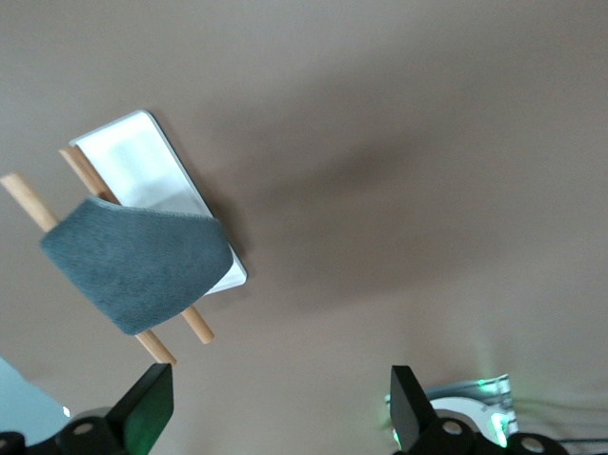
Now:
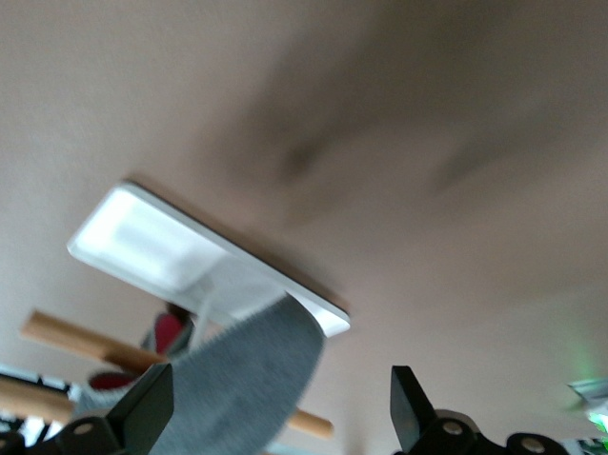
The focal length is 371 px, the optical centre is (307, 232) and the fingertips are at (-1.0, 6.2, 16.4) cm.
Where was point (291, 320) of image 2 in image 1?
[219, 233]
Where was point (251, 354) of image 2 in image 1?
[187, 239]
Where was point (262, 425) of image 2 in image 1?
[173, 297]
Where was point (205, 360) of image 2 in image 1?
[161, 223]
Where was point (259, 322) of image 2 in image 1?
[200, 221]
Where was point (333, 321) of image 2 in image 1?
[235, 273]
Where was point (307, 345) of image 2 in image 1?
[222, 256]
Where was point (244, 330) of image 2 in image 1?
[190, 220]
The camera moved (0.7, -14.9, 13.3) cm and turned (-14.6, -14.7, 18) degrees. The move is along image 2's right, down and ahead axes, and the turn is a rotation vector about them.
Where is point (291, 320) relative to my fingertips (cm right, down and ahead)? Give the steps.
Same point in image 1: (219, 233)
Lens distortion: small
Without the rotation = (219, 233) rotated by (14.6, 14.7, -18) degrees = (303, 151)
Disparity in y = 151 - 320 = -169 px
Pixels from centre = 151 - 232 = -81 px
Depth = (focal length × move down - pixels from centre × move ahead) / disparity = (371 × (-14.9) - (-81) × 13.3) / (-169) = (-5527.9 - (-1077.3)) / (-169) = -4450.6 / (-169) = 26.3 cm
Right of the camera = (x - centre x) × depth / focal length = (291 - 307) × 26.3 / 371 = -1.1 cm
Down from the camera = (y - centre y) × depth / focal length = (320 - 232) × 26.3 / 371 = 6.2 cm
Offset = (right, down, depth) - fingertips = (-1.1, 6.2, 26.3) - (-1.0, 6.2, 16.4) = (-0.1, 0.0, 9.9) cm
Would the fingertips close on that exact spot? no
